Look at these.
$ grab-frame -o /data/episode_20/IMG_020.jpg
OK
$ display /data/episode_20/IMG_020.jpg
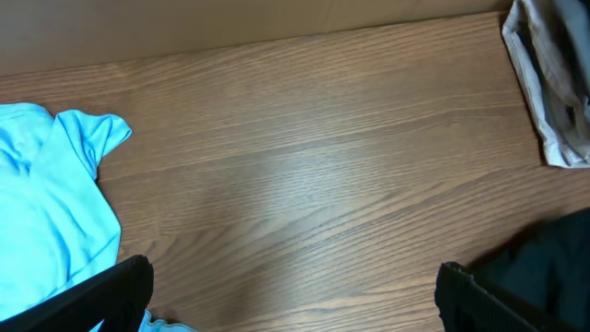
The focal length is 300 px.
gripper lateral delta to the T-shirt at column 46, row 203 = 11.8 in left
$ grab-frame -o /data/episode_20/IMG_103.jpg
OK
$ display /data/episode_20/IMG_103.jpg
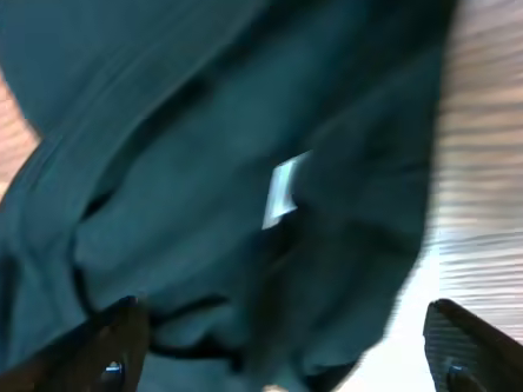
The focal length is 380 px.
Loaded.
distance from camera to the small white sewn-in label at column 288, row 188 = 7.7 in
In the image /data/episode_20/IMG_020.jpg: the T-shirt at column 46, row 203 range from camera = 14.0 in
